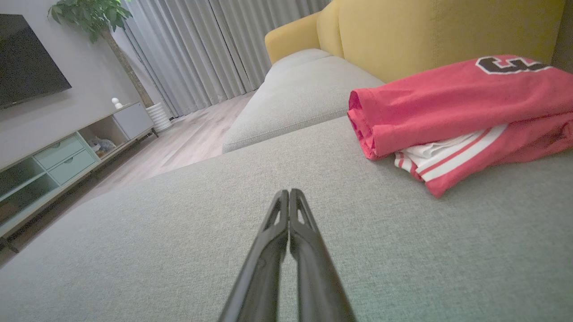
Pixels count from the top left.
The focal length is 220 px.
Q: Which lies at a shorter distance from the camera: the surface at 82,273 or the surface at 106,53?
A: The surface at 82,273
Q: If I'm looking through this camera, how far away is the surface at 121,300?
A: 0.218 meters
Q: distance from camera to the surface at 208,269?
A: 0.212 meters
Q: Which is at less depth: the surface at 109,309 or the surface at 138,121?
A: The surface at 109,309
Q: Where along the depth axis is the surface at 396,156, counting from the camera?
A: 0.243 meters
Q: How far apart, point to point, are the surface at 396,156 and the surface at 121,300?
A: 0.328 meters
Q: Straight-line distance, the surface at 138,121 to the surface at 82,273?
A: 2.933 meters
